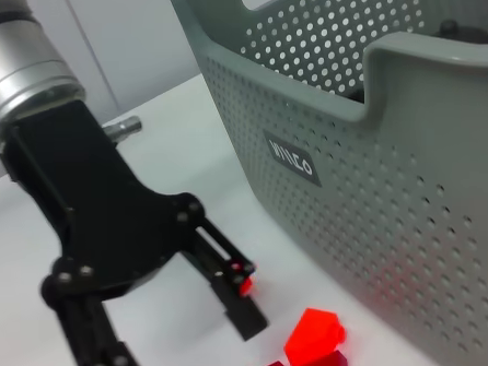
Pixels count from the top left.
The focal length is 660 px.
distant one of the bin, the block ... The block.
width of the block ... 3.3cm.
